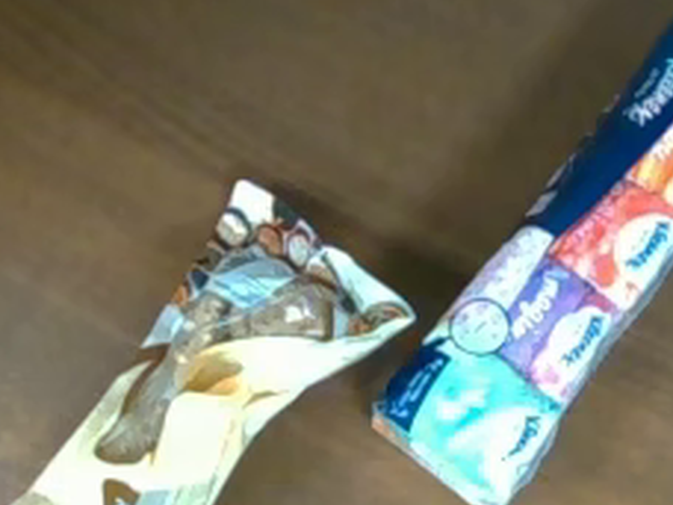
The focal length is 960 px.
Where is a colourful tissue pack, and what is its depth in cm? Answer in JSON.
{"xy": [479, 394], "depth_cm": 41.9}
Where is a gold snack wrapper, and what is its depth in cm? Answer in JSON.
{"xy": [275, 314], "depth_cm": 43.8}
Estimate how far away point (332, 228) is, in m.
0.51
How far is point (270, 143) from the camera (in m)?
0.52
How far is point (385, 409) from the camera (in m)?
0.43
